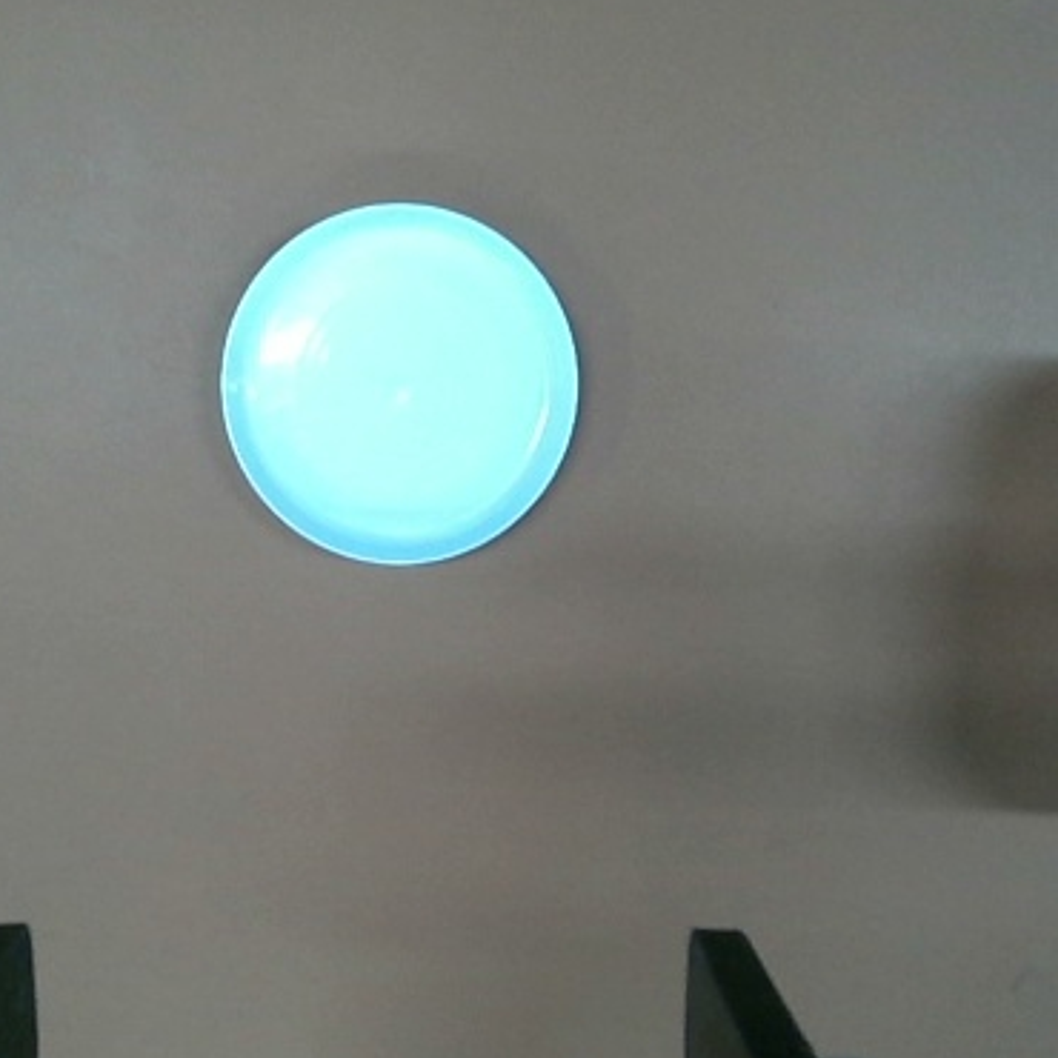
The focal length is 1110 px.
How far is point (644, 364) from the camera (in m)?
0.595
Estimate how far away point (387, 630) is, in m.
0.612
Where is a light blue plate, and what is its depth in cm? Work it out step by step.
Location: (401, 381)
Endpoints: (400, 204), (400, 564)
Apparent size = 564 - 204 = 360 px
True size ~ 18.6 cm
Depth = focal length * true size / apparent size = 1110 * 18.6 / 360 = 57.4 cm
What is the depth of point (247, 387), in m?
0.583
